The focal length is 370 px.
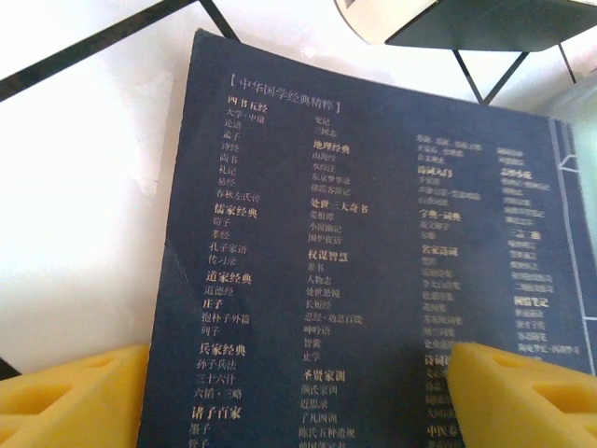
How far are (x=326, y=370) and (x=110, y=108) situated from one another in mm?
85

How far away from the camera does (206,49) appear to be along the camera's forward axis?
0.323 feet

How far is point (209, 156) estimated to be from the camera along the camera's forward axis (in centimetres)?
9.5

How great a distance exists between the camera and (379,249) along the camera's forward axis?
104mm

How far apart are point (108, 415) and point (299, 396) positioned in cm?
4.2

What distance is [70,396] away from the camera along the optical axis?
6.6 centimetres

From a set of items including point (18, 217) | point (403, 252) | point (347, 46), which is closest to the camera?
point (18, 217)

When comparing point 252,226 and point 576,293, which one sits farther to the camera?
point 576,293

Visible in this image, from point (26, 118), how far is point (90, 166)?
0.016 m

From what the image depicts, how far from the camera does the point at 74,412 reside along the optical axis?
0.063 m

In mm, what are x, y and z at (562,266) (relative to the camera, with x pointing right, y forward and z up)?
(87, 119, -13)

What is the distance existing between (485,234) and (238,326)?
0.081m

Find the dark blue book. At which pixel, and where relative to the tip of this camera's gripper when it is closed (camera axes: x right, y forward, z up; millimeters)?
[373,233], offset (20, 11, 32)

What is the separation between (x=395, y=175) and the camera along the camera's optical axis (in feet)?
0.366

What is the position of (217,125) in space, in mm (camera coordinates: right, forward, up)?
(-21, 97, 27)

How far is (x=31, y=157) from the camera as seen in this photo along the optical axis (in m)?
0.083

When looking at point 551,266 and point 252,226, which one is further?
point 551,266

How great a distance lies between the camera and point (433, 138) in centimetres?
11.9
